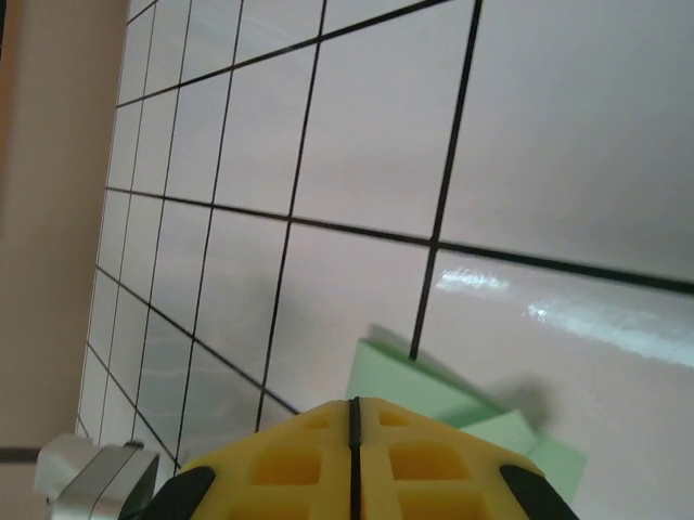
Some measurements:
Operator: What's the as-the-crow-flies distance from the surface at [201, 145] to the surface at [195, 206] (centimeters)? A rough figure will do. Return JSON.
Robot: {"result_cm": 5}
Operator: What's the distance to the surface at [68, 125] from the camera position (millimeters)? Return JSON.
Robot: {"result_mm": 578}
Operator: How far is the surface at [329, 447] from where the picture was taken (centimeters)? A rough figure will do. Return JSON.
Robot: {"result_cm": 7}
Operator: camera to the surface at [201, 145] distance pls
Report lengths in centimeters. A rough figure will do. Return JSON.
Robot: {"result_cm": 34}
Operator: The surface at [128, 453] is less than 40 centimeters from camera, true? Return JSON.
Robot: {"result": true}
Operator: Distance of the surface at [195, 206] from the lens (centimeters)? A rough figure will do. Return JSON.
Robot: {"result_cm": 34}
